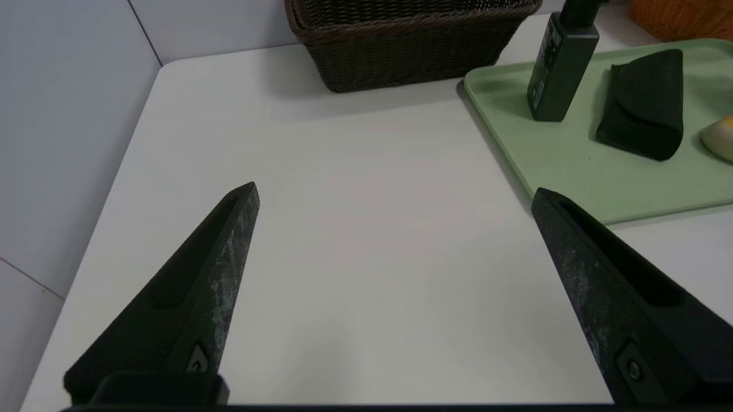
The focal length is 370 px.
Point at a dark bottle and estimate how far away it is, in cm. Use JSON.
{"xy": [571, 35], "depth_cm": 35.0}
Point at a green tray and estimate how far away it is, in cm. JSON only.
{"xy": [627, 186], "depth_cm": 35.5}
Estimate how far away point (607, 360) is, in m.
0.086
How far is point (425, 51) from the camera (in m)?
0.446
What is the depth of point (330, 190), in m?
0.380
